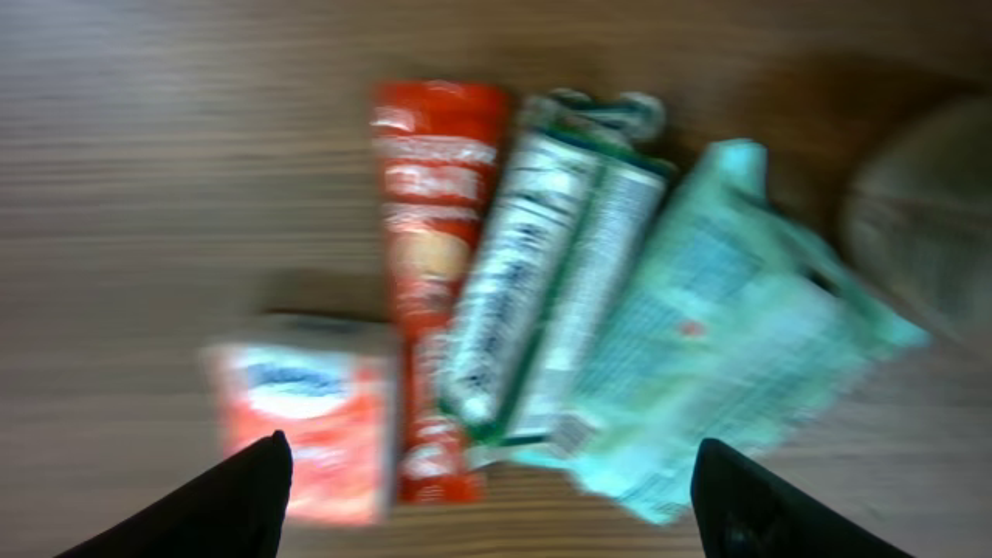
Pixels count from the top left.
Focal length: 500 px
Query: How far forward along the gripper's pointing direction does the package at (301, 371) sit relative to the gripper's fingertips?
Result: About 6.2cm
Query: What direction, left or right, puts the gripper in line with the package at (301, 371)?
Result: Left
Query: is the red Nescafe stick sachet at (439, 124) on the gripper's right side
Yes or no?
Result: No
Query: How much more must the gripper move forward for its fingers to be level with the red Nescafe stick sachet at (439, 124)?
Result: About 8.3cm
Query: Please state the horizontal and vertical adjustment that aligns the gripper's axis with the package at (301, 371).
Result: Left by 6.1cm / down by 2.3cm
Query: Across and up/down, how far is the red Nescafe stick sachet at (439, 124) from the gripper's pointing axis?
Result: Left by 1.6cm / up by 5.0cm
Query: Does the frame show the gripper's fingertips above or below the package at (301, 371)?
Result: Below
